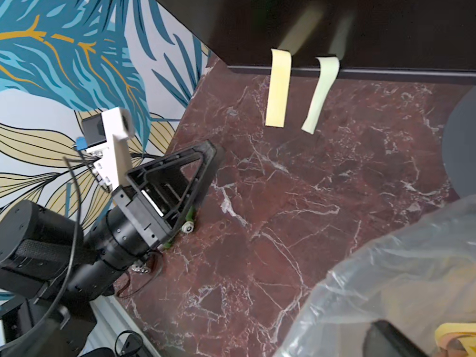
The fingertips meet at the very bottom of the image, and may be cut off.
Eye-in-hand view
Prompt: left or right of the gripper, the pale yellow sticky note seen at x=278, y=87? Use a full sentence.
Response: For the pale yellow sticky note seen at x=278, y=87, it's right.

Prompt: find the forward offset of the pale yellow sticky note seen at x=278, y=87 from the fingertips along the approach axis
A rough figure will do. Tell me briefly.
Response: 26 centimeters along the approach axis.

